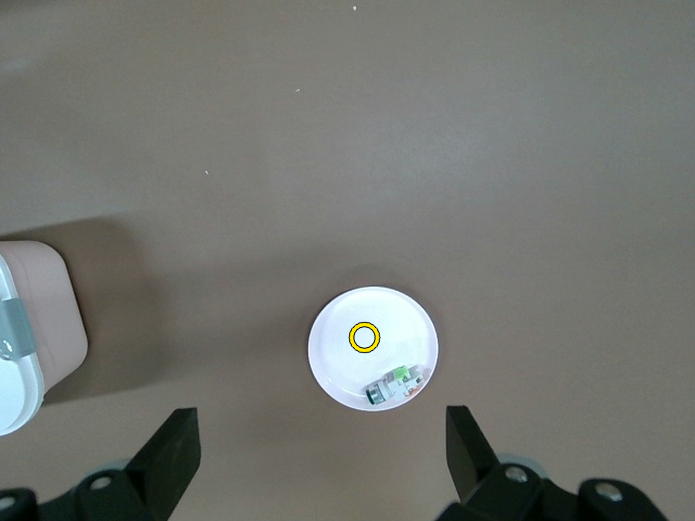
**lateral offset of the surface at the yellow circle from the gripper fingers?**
Roughly 36 millimeters right for the surface at the yellow circle.

